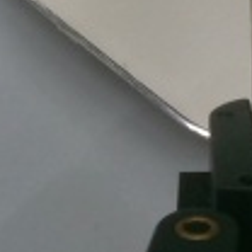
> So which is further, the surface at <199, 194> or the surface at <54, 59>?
the surface at <54, 59>
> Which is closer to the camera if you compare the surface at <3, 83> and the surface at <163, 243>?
the surface at <163, 243>
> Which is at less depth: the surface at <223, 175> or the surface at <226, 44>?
the surface at <223, 175>
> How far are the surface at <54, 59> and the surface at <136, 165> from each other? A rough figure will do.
5 cm
